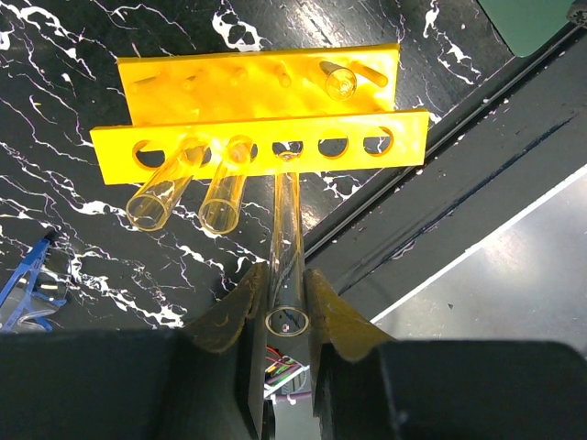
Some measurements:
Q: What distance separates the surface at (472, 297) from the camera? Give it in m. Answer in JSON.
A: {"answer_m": 0.443}
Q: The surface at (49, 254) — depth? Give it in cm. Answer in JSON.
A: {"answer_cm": 37.6}
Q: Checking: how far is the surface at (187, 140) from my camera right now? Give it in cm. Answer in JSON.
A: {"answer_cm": 24.0}
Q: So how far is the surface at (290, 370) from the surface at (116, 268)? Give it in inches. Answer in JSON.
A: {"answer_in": 10.3}
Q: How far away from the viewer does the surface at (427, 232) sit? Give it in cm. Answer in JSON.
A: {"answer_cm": 39.0}
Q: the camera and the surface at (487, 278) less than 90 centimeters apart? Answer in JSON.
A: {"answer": true}
